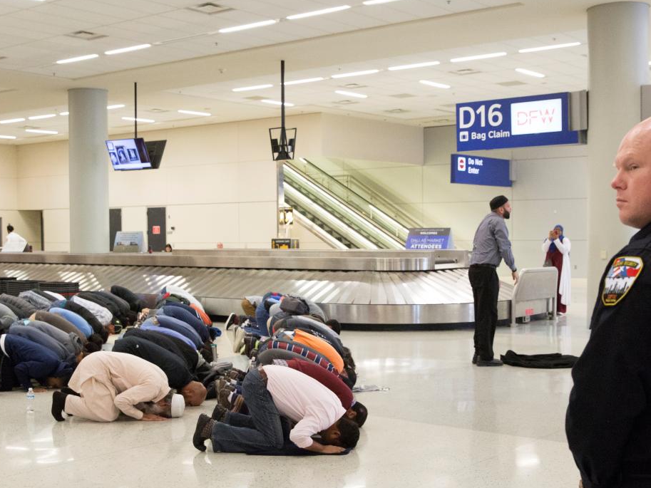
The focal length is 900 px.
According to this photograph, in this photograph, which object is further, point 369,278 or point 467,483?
point 369,278

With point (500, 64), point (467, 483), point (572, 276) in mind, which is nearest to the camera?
point (467, 483)

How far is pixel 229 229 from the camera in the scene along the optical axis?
3069cm

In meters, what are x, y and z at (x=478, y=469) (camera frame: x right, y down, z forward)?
(1.01, 1.50, 5.93)

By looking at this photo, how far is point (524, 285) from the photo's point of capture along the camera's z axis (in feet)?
51.4

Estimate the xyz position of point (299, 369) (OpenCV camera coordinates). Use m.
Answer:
(-0.20, 0.93, 6.64)

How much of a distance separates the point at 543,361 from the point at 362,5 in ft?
21.8

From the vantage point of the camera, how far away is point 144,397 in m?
7.63

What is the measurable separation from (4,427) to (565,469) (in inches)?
178

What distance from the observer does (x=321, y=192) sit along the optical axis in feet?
105

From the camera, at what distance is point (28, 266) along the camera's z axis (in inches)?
917

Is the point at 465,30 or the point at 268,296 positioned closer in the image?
the point at 268,296

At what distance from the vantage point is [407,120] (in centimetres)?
3052

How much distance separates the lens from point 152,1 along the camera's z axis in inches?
549

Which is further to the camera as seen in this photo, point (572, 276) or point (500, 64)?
point (572, 276)

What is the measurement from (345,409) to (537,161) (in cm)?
2442

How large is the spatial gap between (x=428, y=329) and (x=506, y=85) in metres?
10.4

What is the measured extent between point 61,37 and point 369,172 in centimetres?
1836

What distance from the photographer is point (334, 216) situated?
31.3 m

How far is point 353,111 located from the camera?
2800 cm

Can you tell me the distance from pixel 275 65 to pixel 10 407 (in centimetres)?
1226

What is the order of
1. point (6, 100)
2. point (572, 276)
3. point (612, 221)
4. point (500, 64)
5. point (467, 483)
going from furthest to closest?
point (572, 276) → point (6, 100) → point (500, 64) → point (612, 221) → point (467, 483)

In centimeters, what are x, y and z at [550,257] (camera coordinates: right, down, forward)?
(429, 26, 1713)
